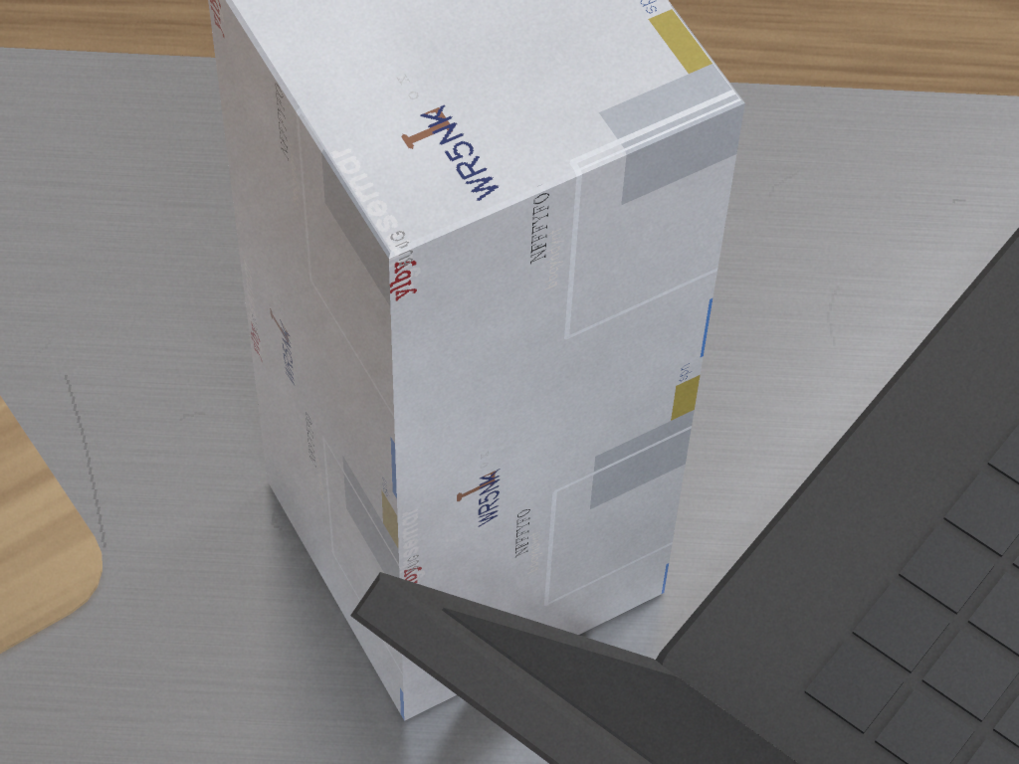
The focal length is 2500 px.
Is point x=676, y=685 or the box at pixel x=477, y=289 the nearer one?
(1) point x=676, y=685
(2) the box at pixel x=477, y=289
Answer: 2
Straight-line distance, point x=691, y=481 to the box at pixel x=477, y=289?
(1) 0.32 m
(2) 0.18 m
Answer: 2
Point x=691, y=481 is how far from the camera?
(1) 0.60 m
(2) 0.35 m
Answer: 1
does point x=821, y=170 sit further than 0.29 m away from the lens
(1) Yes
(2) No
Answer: 1
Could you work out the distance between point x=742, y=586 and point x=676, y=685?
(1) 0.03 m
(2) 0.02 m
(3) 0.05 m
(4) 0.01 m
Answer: 3
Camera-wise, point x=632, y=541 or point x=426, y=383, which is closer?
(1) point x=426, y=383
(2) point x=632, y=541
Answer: 1
